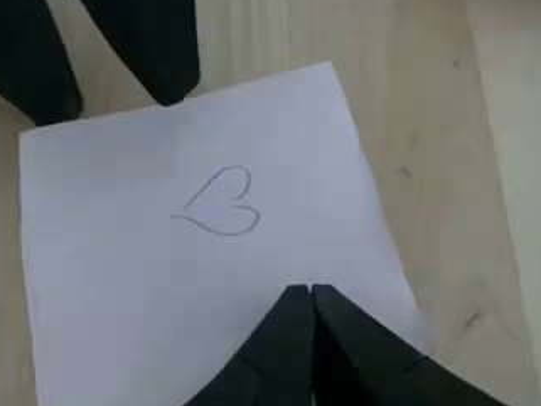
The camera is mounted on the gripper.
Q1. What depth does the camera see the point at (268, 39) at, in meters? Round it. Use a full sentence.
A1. The z-distance from the camera to the point at (268, 39) is 0.11m.

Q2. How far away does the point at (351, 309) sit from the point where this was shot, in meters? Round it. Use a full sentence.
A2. The distance between the camera and the point at (351, 309) comes out to 0.09m.

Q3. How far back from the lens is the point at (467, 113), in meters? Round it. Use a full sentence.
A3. From where the picture was taken, the point at (467, 113) is about 0.10m away.

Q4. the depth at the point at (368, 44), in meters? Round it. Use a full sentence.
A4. The depth at the point at (368, 44) is 0.10m.

